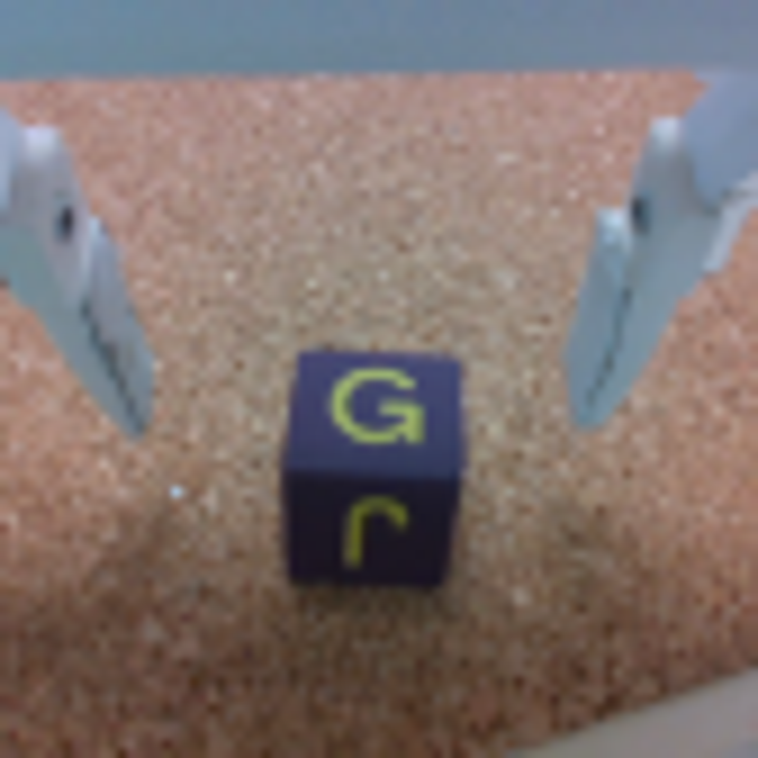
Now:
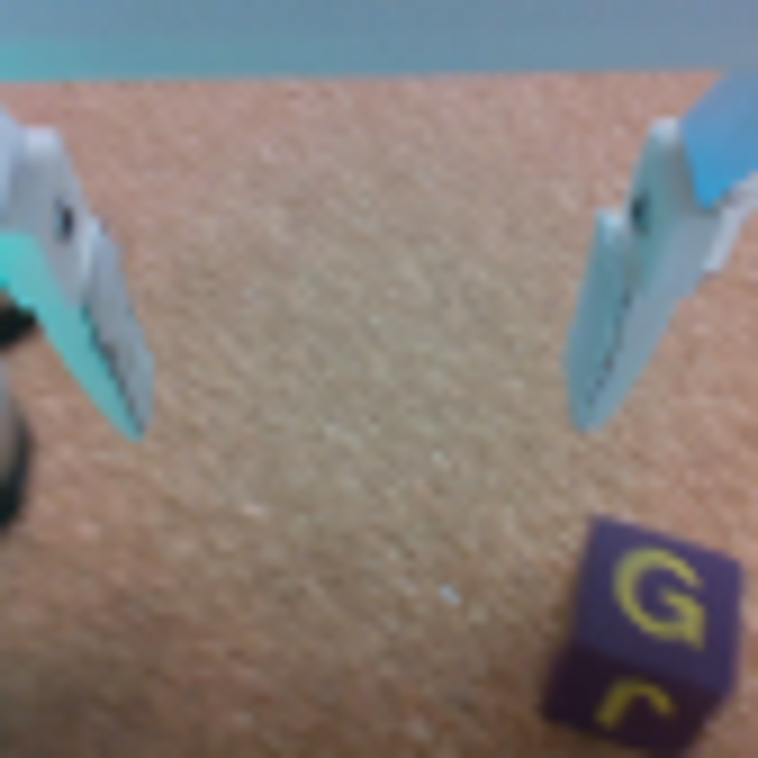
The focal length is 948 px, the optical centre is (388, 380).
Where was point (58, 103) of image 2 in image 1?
out of view
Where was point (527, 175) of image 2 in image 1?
[211, 84]
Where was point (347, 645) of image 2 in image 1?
[57, 567]
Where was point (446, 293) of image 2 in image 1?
[135, 203]
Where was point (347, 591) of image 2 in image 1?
[51, 512]
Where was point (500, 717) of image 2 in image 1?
[246, 594]
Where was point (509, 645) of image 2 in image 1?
[247, 521]
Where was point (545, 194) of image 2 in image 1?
[232, 97]
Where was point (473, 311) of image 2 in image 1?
[168, 215]
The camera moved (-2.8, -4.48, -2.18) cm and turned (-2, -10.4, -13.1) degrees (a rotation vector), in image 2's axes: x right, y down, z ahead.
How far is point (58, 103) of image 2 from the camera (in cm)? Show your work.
In image 1: out of view, so can't triangulate
Depth: about 37.4 cm
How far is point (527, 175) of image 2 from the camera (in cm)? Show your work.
In image 1: (211, 84)
Lens distortion: small
Corrected for the turn = (211, 84) rotated by (2, 10.4, 13.1) degrees = (458, 38)
Parallax in y = 38 - 175 = -137 px
Pixels from centre = 38 - 380 = -342 px
Depth = (focal length * move down - pixels from centre * move ahead) / parallax = (948 * (-4.48) - (-342) * (-2.18)) / (-137) = (-4247.04 - 745.56) / (-137) = -4992.6 / (-137) = 36.4 cm
